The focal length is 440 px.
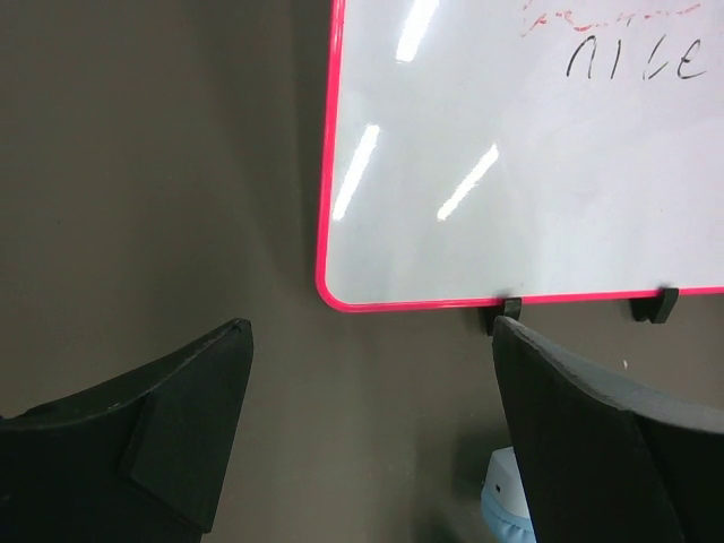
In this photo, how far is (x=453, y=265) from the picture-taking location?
27.7 centimetres

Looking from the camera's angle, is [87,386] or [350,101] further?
[87,386]

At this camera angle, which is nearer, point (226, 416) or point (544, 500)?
point (544, 500)

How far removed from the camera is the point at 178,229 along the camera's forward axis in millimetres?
281

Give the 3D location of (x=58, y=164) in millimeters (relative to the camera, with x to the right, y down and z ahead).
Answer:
(-191, -66, 270)

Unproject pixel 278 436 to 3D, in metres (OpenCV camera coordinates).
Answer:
(-0.055, 0.102, 0.273)

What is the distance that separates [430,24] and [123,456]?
8.51 inches

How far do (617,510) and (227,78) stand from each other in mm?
325

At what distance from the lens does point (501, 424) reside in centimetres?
31.5

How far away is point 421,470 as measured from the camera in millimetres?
293

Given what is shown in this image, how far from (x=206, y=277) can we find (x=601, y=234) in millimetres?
264

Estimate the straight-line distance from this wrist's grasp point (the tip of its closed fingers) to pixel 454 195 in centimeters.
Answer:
13.4

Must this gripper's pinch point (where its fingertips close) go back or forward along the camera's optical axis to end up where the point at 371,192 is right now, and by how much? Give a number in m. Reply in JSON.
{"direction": "forward", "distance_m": 0.093}

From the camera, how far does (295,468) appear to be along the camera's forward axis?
272 millimetres

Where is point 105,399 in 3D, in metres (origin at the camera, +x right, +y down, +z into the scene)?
(-0.049, 0.024, 0.081)

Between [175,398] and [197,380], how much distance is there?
0.45 inches

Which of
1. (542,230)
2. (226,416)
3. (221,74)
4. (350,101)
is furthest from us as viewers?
(221,74)

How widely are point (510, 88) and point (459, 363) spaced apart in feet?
0.60

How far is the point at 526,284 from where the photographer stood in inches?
11.81

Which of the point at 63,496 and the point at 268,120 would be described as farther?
the point at 268,120

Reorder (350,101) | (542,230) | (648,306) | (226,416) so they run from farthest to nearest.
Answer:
(648,306) → (542,230) → (350,101) → (226,416)

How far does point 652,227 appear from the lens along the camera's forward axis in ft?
1.01

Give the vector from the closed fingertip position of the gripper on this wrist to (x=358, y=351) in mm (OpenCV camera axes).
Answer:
(-8, 34, 147)

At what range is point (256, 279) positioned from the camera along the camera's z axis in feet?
0.94

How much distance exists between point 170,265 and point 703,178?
0.36 m

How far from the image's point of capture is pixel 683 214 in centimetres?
31.1

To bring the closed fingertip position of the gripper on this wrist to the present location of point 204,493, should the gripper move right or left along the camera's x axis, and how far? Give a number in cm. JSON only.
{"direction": "left", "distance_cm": 4.2}
